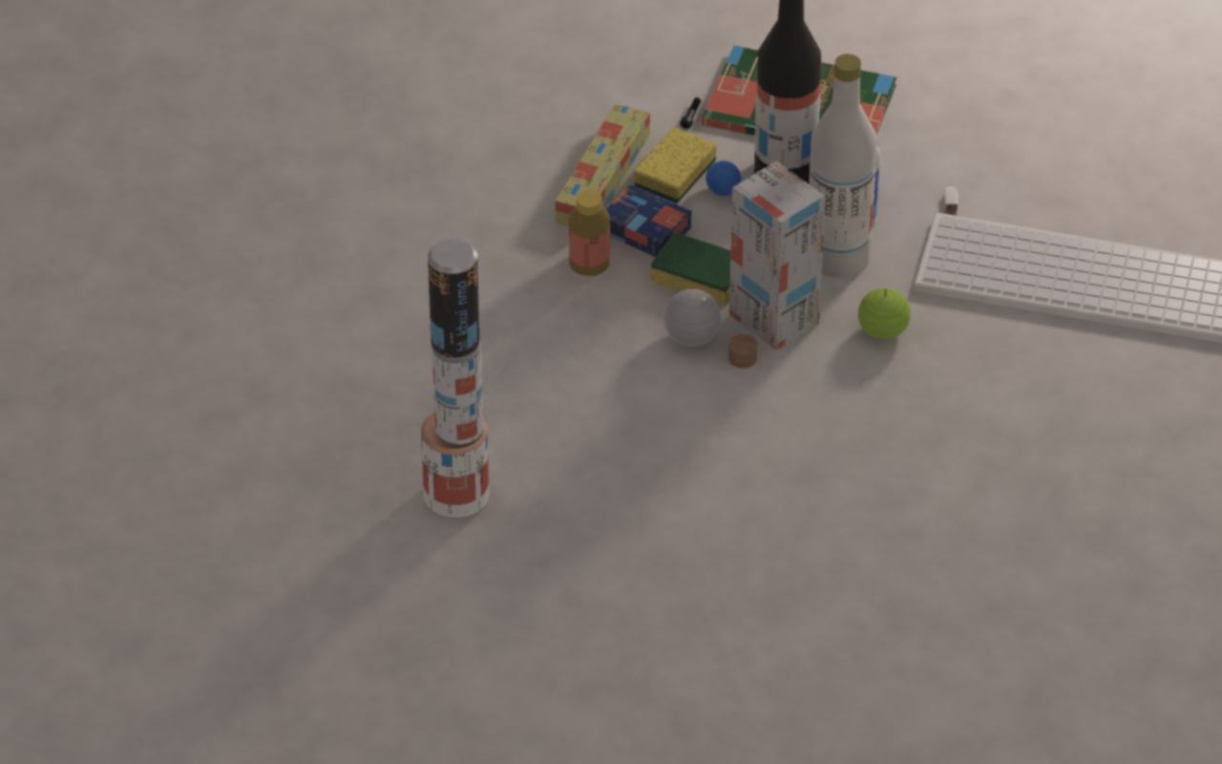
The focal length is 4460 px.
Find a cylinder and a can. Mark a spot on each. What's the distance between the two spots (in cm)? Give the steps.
Cylinder: at (743, 350), depth ≈ 514.4 cm
Can: at (458, 397), depth ≈ 485.6 cm
Gap across the image ≈ 32.3 cm
Depth gap = 514.4 - 485.6 = 28.8 cm
Distance = sqrt(gap across the image^2 + depth gap^2) = sqrt(32.3^2 + 28.8^2) = 43.3 cm
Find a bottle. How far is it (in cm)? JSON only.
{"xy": [589, 235], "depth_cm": 522.2}
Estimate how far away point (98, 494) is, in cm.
501.1
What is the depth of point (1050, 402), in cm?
511.7
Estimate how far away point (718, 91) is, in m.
5.488
